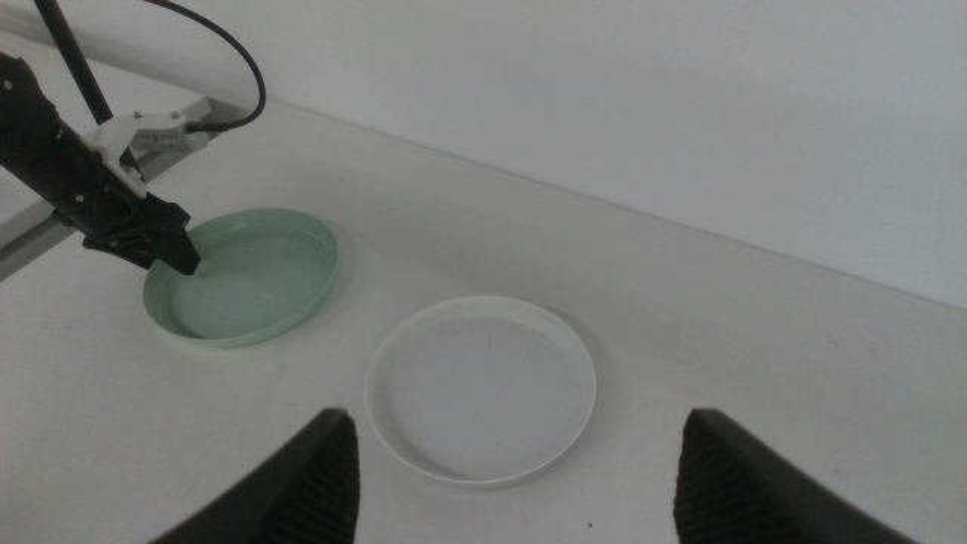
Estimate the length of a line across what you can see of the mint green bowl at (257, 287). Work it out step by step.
True span ≈ 18.2 cm
Edge pixels: (146, 310), (335, 247)
Apparent span = √((335 − 146)² + (310 − 247)²) = 199 px
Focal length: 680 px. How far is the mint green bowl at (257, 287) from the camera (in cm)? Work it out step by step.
Distance = focal length × true span / apparent span = 680 × 18.2 / 199 = 62.2 cm
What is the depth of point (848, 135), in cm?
55.6
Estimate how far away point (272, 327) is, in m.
0.608
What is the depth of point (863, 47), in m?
0.510
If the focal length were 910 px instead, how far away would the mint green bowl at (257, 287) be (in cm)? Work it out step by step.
Distance = focal length × true span / apparent span = 910 × 18.2 / 199 = 83.2 cm
